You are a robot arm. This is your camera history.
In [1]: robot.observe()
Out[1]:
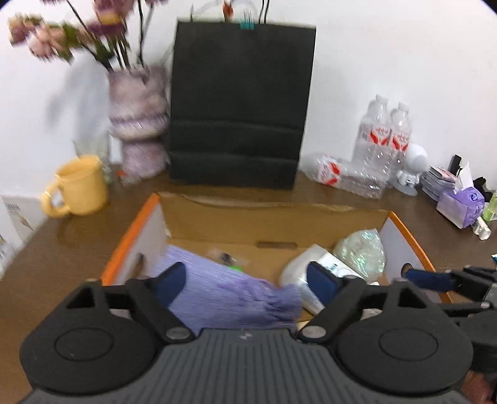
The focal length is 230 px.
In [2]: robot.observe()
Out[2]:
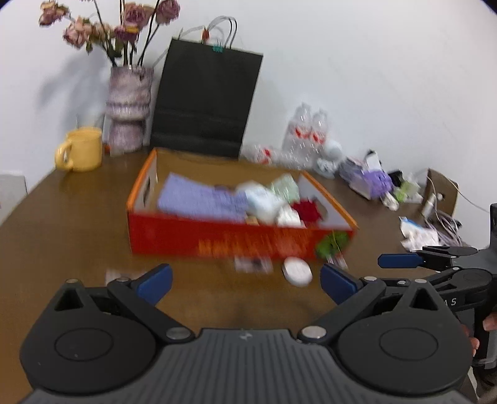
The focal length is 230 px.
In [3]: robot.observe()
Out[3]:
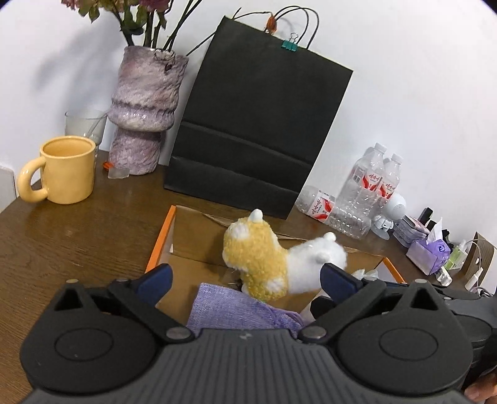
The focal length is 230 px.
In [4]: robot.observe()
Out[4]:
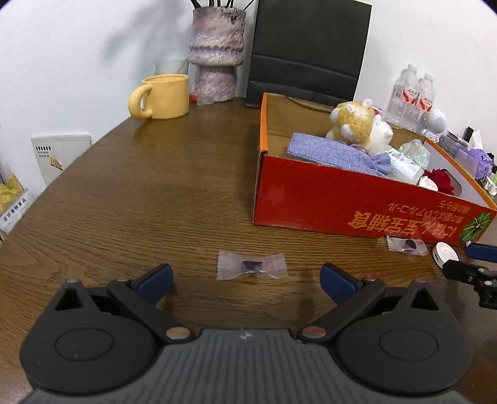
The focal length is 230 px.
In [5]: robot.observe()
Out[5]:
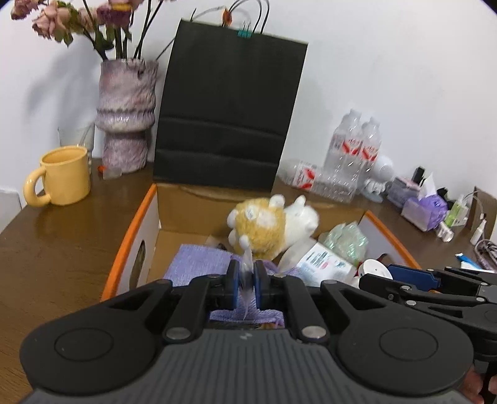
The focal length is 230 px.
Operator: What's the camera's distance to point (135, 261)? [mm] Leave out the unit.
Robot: 199
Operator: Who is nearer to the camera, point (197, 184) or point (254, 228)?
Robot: point (254, 228)
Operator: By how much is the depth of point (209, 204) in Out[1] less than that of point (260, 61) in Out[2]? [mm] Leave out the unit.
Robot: 234
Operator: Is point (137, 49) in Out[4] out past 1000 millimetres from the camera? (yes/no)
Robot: No
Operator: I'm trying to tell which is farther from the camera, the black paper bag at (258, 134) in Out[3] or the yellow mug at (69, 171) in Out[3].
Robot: black paper bag
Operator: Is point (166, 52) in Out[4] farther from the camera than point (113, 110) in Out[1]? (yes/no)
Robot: Yes
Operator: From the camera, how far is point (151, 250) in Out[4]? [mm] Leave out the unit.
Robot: 175
